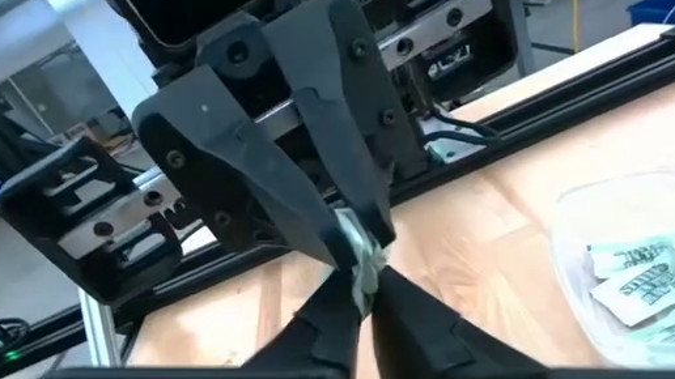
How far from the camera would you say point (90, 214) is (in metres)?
0.145

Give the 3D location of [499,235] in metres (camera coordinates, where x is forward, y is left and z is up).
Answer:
(0.360, -0.136, -0.039)

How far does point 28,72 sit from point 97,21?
898 mm

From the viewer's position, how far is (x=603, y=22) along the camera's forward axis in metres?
2.751

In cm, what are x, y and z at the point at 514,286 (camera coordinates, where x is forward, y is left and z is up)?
(30.6, -12.8, -7.0)

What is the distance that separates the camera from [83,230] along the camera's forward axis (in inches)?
5.57

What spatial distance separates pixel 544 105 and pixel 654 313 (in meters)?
0.304

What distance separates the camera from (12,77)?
4268 millimetres

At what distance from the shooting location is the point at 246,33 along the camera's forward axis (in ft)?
0.434

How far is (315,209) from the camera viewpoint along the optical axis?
88 mm

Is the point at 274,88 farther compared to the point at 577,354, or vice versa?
the point at 577,354

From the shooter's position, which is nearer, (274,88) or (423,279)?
(274,88)

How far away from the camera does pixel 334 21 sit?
5.03 inches

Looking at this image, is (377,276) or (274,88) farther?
(274,88)

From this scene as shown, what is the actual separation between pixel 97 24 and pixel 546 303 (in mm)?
5195

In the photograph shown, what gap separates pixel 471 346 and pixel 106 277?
0.141 metres

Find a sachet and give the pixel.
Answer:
(355, 238)

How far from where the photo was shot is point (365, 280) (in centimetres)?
9.0
